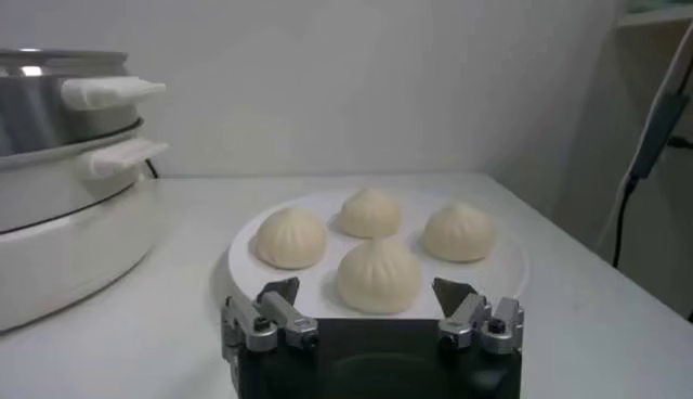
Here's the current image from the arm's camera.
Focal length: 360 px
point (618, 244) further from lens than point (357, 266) Yep.
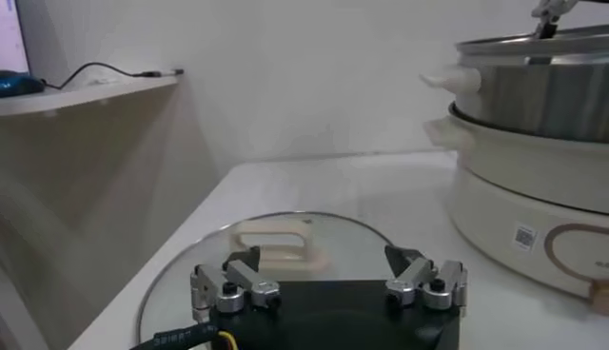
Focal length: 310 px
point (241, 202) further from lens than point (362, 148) Nope.
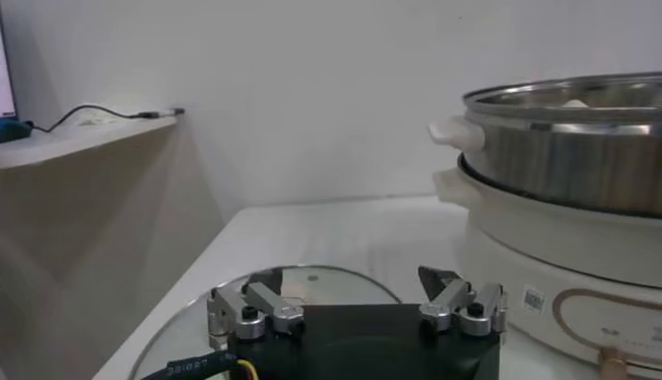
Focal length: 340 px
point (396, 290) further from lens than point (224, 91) Nope.
